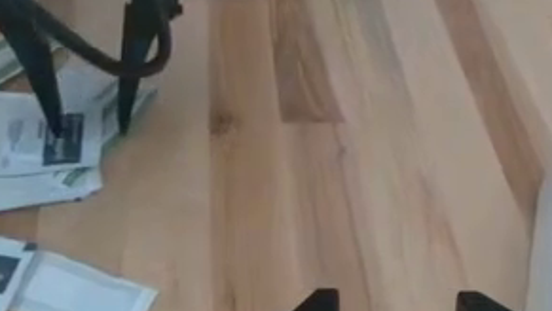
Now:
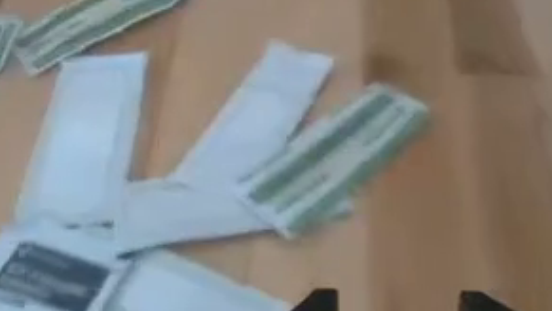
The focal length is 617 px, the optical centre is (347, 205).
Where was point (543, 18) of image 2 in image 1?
[346, 77]
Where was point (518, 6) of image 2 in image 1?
[328, 69]
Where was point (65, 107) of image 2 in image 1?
out of view
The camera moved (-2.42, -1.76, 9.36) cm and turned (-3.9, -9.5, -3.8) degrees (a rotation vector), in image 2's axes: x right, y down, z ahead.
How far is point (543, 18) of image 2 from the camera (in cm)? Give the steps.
Same point in image 1: (346, 77)
Lens distortion: small
Corrected for the turn = (346, 77) rotated by (3.9, 9.5, 3.8) degrees = (460, 34)
Shift in x = 460 - 543 = -83 px
Pixels from centre = 460 - 347 = 113 px
Depth = (focal length * move right - pixels from centre * move ahead) / shift = (617 * (-2.42) - 113 * 9.36) / (-83) = (-1493.14 - 1057.68) / (-83) = -2550.82 / (-83) = 30.7 cm
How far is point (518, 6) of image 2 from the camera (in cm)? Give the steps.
Same point in image 1: (328, 69)
Lens distortion: small
Corrected for the turn = (328, 69) rotated by (3.9, 9.5, 3.8) degrees = (442, 25)
Shift in x = 442 - 518 = -76 px
Pixels from centre = 442 - 347 = 95 px
Depth = (focal length * move right - pixels from centre * move ahead) / shift = (617 * (-2.42) - 95 * 9.36) / (-76) = (-1493.14 - 889.2) / (-76) = -2382.34 / (-76) = 31.3 cm
